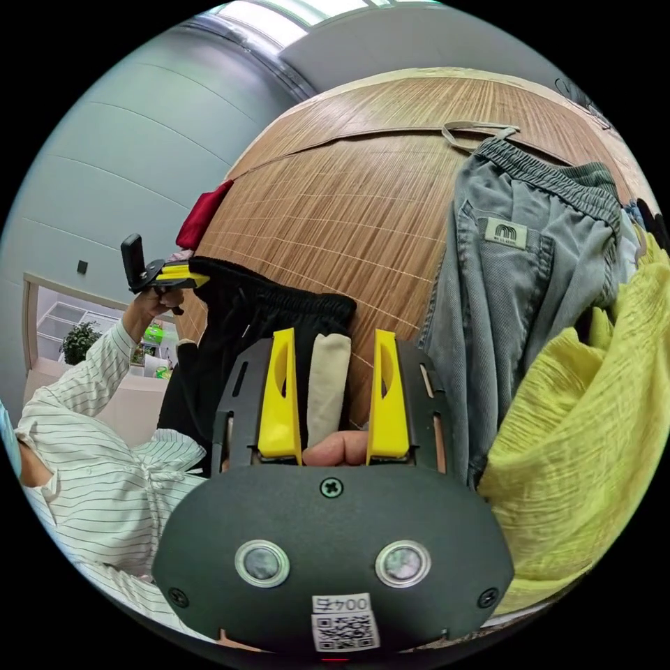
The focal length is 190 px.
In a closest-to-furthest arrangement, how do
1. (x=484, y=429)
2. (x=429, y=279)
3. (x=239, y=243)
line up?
(x=484, y=429) → (x=429, y=279) → (x=239, y=243)

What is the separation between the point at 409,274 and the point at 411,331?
0.268 ft

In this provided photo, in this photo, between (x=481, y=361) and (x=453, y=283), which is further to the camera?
(x=453, y=283)

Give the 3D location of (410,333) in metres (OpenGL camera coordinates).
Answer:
(0.097, 0.008, -0.240)

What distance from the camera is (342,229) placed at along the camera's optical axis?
331 millimetres

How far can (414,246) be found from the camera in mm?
255

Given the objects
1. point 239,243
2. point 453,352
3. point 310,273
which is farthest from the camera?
point 239,243

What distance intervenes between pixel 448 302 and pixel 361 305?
160 mm

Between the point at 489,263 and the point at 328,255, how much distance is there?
0.28m

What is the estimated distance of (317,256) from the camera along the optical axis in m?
0.35

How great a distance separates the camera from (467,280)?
0.12m

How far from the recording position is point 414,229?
259mm

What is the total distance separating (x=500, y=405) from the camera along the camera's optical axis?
0.316 ft

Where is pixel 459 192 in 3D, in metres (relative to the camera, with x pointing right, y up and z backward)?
(0.143, 0.168, -0.158)

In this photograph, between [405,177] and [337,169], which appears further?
[337,169]

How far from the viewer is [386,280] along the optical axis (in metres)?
0.27

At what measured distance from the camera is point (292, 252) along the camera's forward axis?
39.1cm

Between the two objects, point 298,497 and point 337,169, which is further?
point 337,169

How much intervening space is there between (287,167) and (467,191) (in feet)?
2.09

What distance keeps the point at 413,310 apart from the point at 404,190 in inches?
9.10

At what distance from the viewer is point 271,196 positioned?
50.5 centimetres

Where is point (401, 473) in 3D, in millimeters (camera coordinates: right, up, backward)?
(20, -40, -48)

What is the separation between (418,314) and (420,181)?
0.26m
